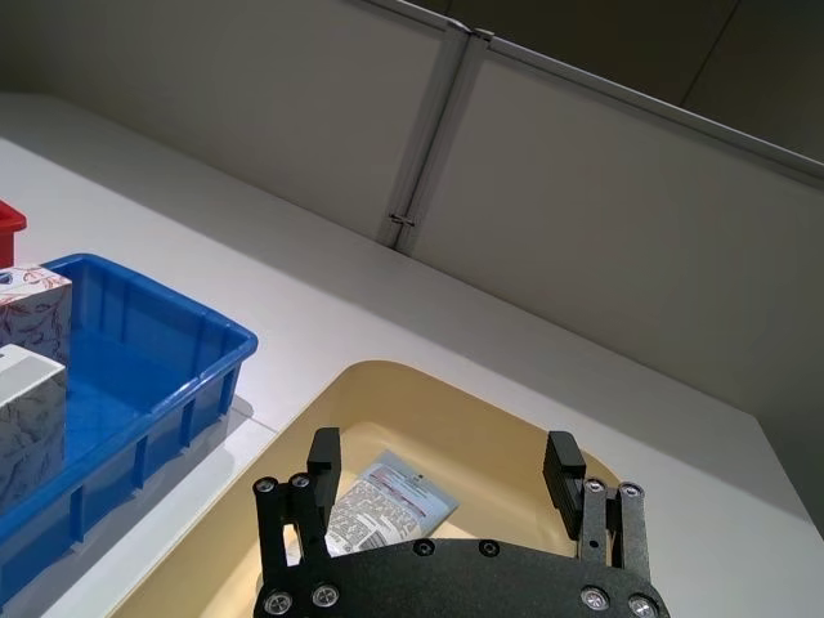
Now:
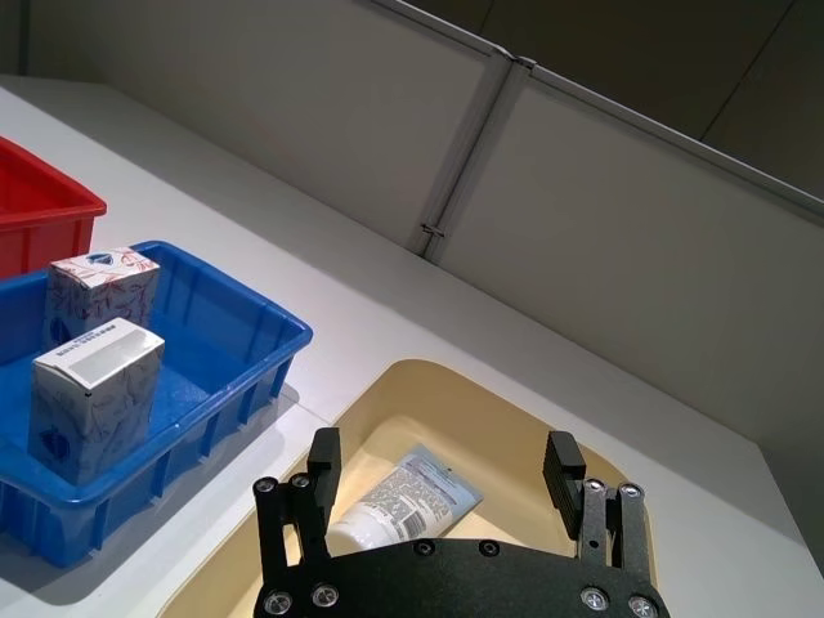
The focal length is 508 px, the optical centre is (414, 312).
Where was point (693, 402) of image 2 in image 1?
[685, 379]
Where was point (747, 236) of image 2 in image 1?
[728, 201]
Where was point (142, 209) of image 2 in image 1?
[84, 220]
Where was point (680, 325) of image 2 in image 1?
[666, 300]
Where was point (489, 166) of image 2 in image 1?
[454, 148]
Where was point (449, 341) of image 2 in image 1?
[422, 336]
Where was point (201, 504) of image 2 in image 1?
[133, 542]
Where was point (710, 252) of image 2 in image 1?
[691, 222]
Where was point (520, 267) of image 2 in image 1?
[495, 251]
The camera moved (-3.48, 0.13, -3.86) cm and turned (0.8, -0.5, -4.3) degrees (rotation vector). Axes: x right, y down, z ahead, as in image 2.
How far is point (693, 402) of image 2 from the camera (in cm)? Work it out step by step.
In image 1: (685, 379)
Lens distortion: small
With the camera's turn undone = (685, 379) rotated by (-0.8, 0.5, 4.3) degrees = (685, 407)
Disparity in x = 685 - 693 = -8 px, too small to triangulate
Depth ≈ 84.3 cm
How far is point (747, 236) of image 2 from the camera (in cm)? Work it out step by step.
In image 1: (728, 201)
Lens distortion: small
With the camera's turn undone = (728, 201) rotated by (-0.8, 0.5, 4.3) degrees = (741, 232)
Disparity in x = 741 - 747 = -6 px, too small to triangulate
Depth ≈ 71.0 cm
